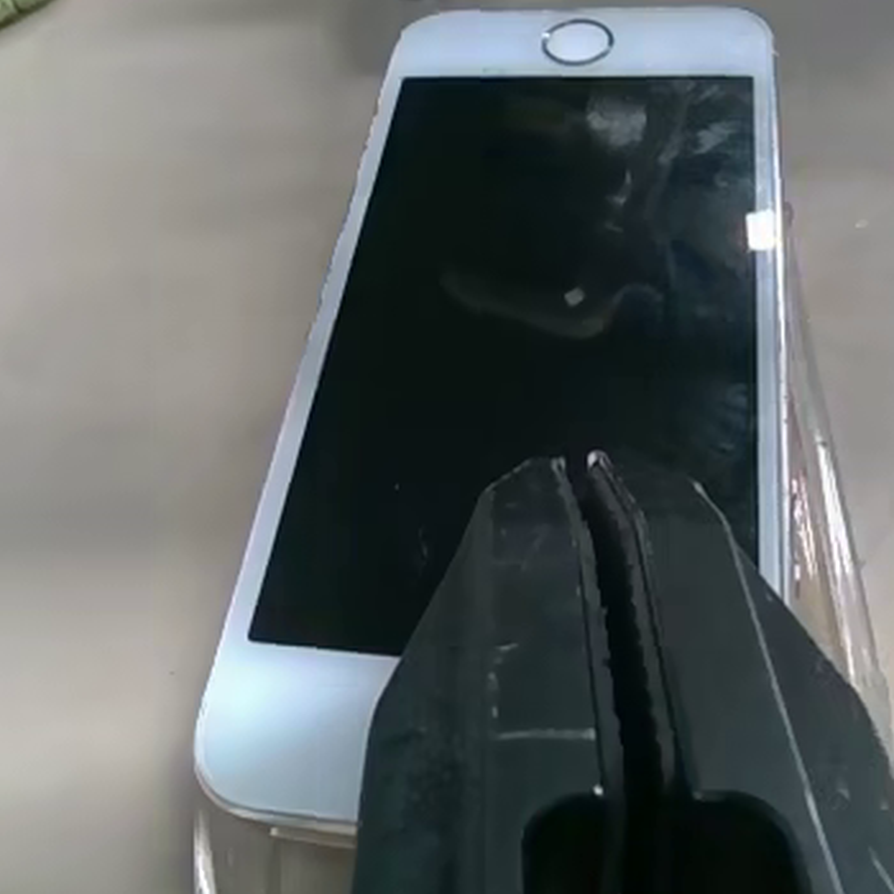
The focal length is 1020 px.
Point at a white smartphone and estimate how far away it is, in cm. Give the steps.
Pixel: (558, 274)
Endpoints: (301, 359), (788, 497)
Span in the image = √((788 − 301)² + (497 − 359)²) = 506 px
Actual span ≈ 5.9 cm
Depth = focal length × actual span ÷ span in the image = 1020 × 5.9 ÷ 506 = 11.9 cm
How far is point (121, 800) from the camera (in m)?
0.100
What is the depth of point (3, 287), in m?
0.154
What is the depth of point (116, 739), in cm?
10.5
